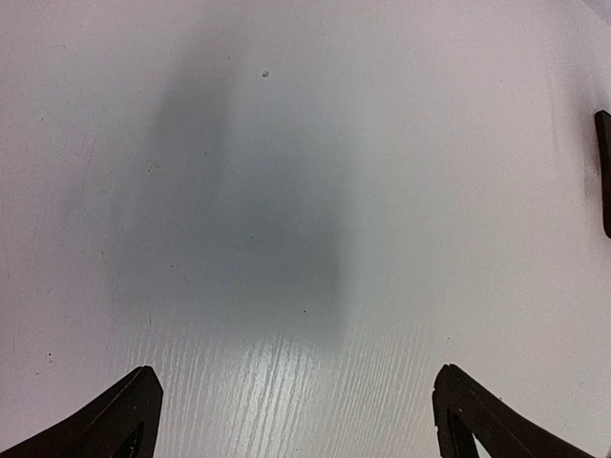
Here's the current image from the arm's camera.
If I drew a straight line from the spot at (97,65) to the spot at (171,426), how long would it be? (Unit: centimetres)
It's about 23.5 centimetres.
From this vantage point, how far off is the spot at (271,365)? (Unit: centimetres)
17.6 centimetres.
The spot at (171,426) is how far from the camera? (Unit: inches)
Estimated at 6.4 inches.
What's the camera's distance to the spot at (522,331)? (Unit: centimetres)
About 21.0 centimetres.
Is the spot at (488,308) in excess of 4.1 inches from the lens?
Yep.
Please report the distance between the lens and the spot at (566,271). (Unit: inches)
It's roughly 8.8 inches from the lens.
